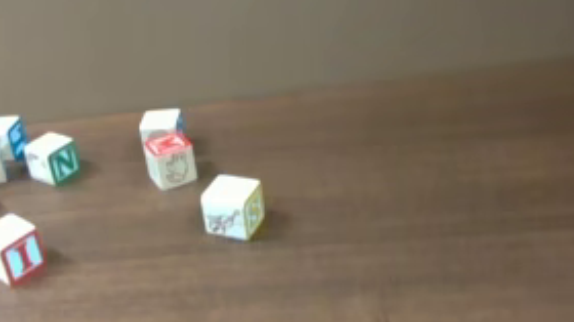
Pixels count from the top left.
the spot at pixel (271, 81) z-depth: 63.3 centimetres
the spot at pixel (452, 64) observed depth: 64.1 centimetres
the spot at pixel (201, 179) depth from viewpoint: 50.9 centimetres
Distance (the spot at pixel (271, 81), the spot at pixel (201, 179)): 16.1 centimetres
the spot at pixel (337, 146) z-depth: 53.8 centimetres
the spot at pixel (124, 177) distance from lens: 52.1 centimetres
